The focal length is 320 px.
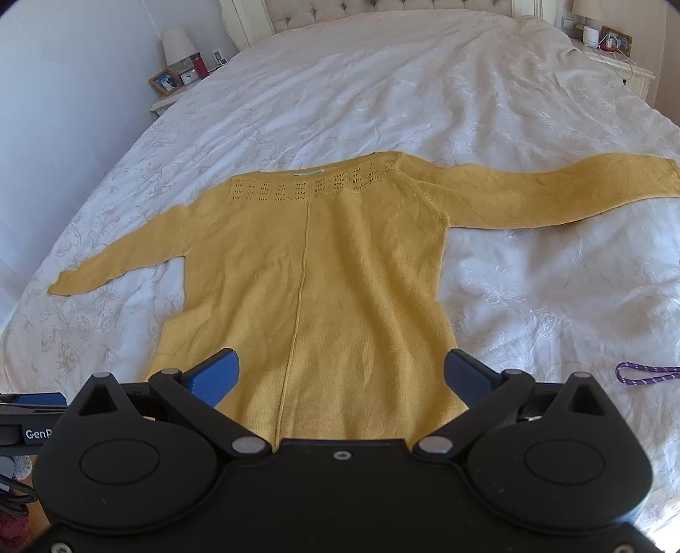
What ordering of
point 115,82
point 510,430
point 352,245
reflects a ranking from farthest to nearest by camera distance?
1. point 115,82
2. point 352,245
3. point 510,430

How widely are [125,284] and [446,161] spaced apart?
58.5cm

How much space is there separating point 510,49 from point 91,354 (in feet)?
4.345

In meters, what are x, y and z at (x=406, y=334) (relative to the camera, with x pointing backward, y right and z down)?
(-0.316, 0.060, 0.051)

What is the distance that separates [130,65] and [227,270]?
182.2 centimetres

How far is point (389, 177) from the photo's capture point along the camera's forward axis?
1.506 ft

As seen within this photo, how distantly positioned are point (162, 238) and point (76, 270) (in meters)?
0.271

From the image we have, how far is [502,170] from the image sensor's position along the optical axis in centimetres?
43.2

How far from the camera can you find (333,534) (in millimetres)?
37

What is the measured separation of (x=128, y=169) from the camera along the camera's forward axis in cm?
71.4

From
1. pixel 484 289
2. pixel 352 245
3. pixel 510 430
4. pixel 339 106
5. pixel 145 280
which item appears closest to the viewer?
pixel 510 430

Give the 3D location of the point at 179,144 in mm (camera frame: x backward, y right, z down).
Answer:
(-726, -460, -383)

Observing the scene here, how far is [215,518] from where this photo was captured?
38mm

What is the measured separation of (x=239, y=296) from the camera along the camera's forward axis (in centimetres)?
39.4

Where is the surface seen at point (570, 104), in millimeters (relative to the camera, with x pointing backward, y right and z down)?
(-497, 502, -405)

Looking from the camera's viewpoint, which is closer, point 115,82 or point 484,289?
point 484,289

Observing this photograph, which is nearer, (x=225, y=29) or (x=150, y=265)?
(x=150, y=265)

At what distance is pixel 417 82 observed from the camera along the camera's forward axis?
668 millimetres

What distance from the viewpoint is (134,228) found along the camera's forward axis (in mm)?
554

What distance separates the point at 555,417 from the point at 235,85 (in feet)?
3.882

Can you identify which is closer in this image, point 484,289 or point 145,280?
point 484,289

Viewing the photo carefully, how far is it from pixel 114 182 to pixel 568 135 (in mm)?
1094

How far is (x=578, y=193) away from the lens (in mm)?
343
